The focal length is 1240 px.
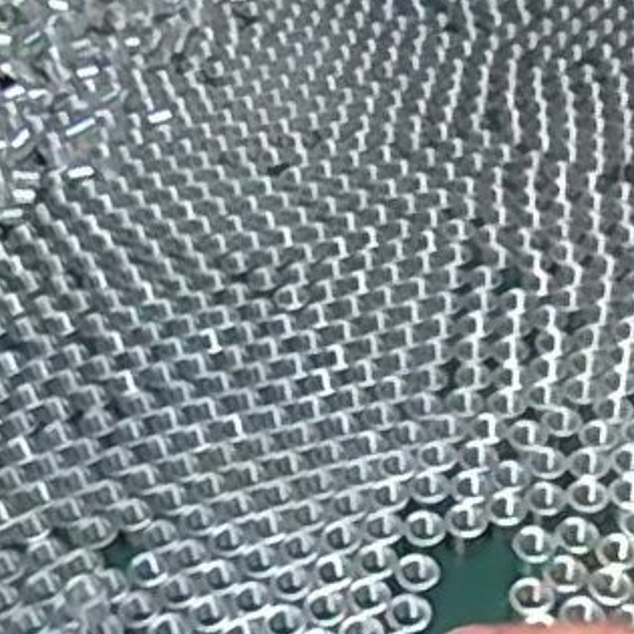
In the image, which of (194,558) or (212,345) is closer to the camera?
(194,558)

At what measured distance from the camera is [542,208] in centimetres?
44.8

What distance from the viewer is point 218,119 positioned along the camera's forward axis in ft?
1.668

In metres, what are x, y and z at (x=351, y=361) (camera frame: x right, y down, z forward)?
(0.011, 0.014, 0.399)

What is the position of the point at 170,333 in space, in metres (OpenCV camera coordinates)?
(-0.049, 0.006, 0.416)

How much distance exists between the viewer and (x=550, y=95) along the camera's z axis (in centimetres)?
50.1

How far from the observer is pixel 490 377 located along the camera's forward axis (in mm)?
387

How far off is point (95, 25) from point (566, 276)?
0.840 feet

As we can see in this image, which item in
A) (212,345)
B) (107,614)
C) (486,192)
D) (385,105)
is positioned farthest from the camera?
(385,105)

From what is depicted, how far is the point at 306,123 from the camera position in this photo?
50.2 cm

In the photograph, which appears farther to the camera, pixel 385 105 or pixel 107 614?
pixel 385 105

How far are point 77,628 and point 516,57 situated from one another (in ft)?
1.024

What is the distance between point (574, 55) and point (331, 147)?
0.379 feet

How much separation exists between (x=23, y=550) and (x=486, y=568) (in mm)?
132

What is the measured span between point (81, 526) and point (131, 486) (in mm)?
20

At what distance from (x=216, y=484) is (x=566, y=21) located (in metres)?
0.287

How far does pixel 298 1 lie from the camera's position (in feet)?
1.893

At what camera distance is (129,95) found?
0.522 metres

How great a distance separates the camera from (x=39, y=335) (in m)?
0.420

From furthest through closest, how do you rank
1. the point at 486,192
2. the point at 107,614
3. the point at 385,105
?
the point at 385,105
the point at 486,192
the point at 107,614

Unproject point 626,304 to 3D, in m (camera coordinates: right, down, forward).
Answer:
(0.101, -0.004, 0.406)

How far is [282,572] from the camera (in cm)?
33.8

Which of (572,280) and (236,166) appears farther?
(236,166)
